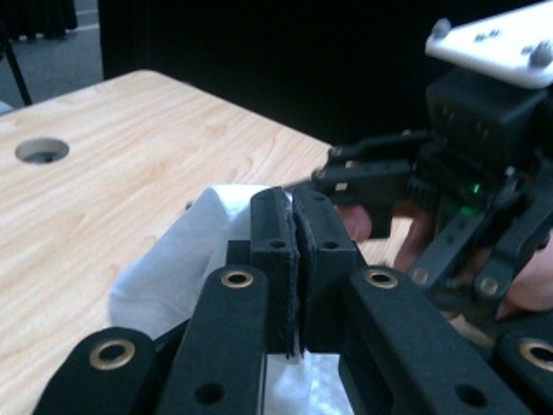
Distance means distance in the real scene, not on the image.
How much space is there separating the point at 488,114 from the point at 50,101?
470 millimetres

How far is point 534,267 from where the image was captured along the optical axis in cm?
18.5

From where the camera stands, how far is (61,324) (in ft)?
0.775

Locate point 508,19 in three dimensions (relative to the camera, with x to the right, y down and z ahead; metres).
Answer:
(0.094, -0.076, 0.158)

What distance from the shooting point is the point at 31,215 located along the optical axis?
0.300 metres

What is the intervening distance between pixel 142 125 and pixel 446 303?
396mm

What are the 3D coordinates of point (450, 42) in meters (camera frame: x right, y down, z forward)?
(0.069, -0.066, 0.154)

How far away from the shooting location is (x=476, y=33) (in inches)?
6.10

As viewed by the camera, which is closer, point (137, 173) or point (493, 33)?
point (493, 33)

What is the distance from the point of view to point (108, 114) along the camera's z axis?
442mm

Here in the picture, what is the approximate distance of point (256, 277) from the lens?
0.072 meters

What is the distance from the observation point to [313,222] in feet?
0.286

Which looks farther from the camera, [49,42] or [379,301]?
[49,42]

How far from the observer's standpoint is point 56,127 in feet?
1.317

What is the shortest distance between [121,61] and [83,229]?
1132mm

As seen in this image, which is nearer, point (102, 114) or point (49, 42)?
point (102, 114)

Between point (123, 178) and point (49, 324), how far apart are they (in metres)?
0.163
